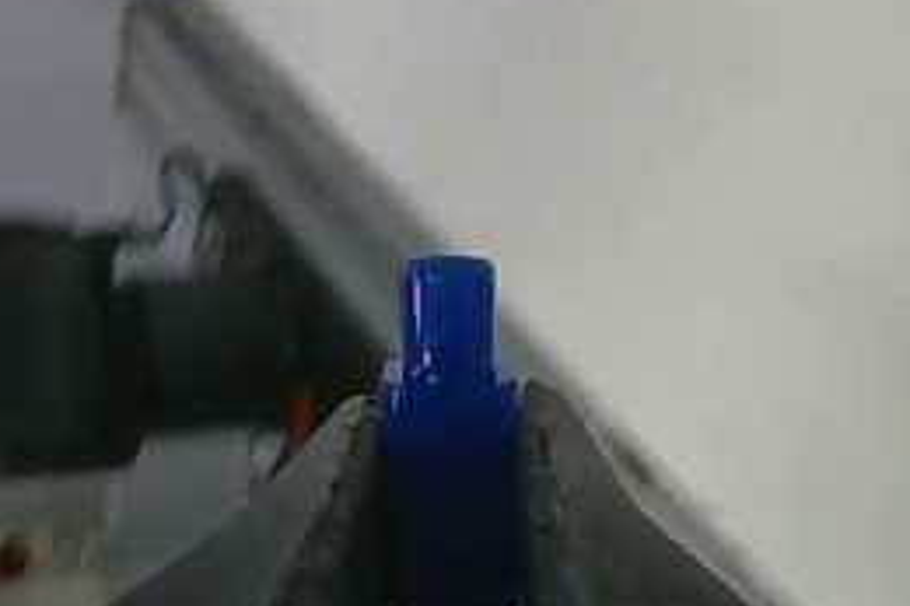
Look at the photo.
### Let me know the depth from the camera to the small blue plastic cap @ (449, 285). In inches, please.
Depth: 5.4 inches.

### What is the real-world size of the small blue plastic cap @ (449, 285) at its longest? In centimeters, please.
Best guess, 1.3 centimeters.

